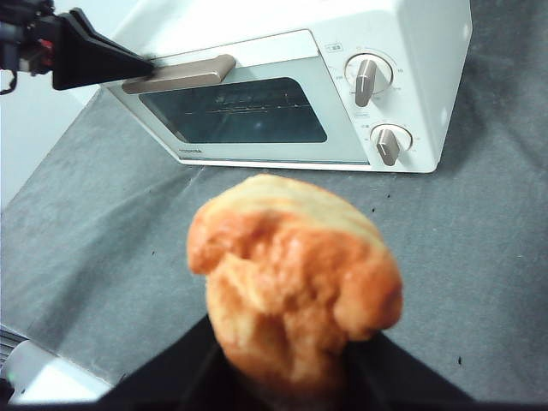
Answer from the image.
<question>gripper aperture needed for the bread?
1: 14 millimetres
2: 47 millimetres
3: 25 millimetres
4: 85 millimetres</question>
<answer>2</answer>
<question>Report the depth value at the oven.
1: 534 millimetres
2: 266 millimetres</question>
<answer>2</answer>
<question>What is the depth value of the bread?
1: 77 millimetres
2: 37 millimetres</question>
<answer>1</answer>
